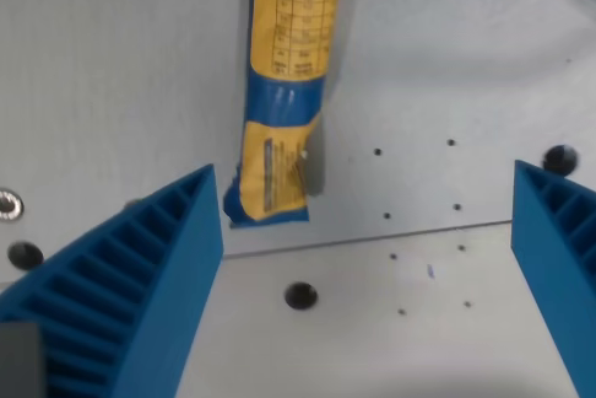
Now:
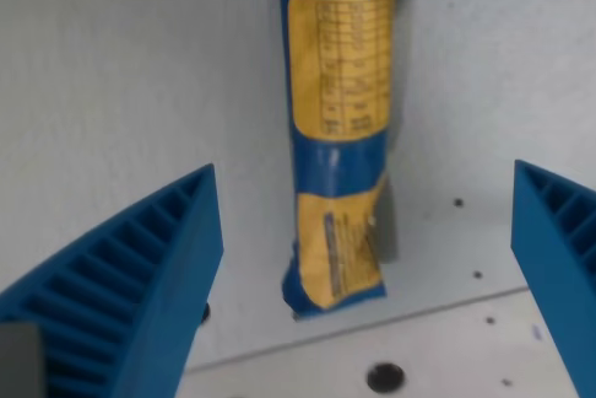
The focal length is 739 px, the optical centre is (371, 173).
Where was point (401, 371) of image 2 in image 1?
[315, 292]
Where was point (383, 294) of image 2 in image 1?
[306, 219]
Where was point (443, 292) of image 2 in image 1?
[357, 227]
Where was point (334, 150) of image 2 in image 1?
[279, 88]
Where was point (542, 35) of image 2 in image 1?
[457, 21]
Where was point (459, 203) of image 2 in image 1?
[378, 152]
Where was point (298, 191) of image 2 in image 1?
[247, 119]
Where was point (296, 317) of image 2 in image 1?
[232, 226]
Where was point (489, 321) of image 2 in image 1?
[393, 257]
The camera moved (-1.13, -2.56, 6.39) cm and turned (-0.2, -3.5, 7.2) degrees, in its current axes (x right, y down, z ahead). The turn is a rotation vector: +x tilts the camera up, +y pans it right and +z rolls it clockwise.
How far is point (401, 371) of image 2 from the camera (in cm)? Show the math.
In image 1: (315, 292)
Lens distortion: small
With the camera's turn undone = (315, 292) rotated by (0.2, 3.5, -7.2) degrees = (375, 292)
Shift in y = 292 - 371 = -79 px
Pixels from centre = 292 - 173 = 119 px
Depth = (focal length × move down - pixels from centre × move ahead) / shift = (739 × (-2.56) - 119 × 6.39) / (-79) = (-1891.84 - 760.41) / (-79) = -2652.25 / (-79) = 33.6 cm
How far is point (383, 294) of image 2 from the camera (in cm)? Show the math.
In image 1: (306, 219)
Lens distortion: small
With the camera's turn undone = (306, 219) rotated by (0.2, 3.5, -7.2) degrees = (357, 221)
Shift in y = 221 - 294 = -73 px
Pixels from centre = 221 - 173 = 48 px
Depth = (focal length × move down - pixels from centre × move ahead) / shift = (739 × (-2.56) - 48 × 6.39) / (-73) = (-1891.84 - 306.72) / (-73) = -2198.56 / (-73) = 30.1 cm
